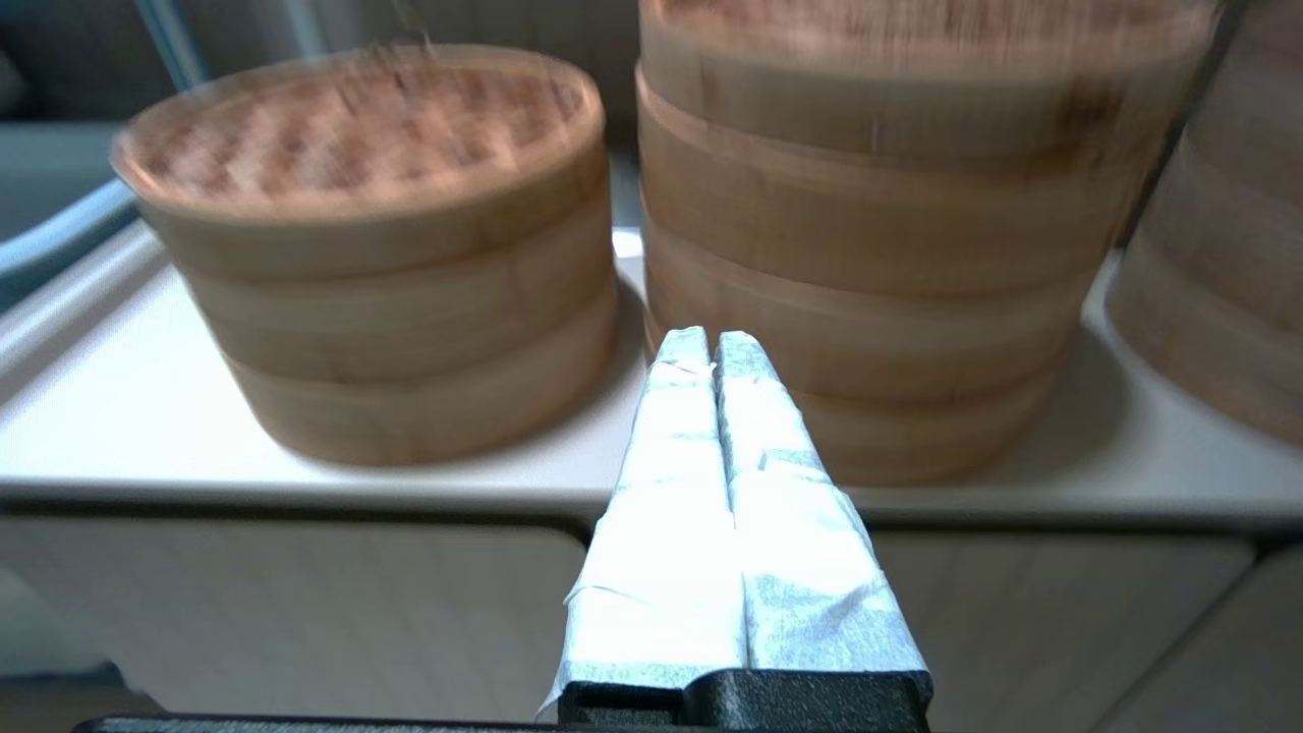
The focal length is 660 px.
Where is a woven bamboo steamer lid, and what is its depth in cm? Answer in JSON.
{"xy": [979, 79], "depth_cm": 25.0}
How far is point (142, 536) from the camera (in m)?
0.44
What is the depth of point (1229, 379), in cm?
42.2
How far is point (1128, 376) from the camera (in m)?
0.47
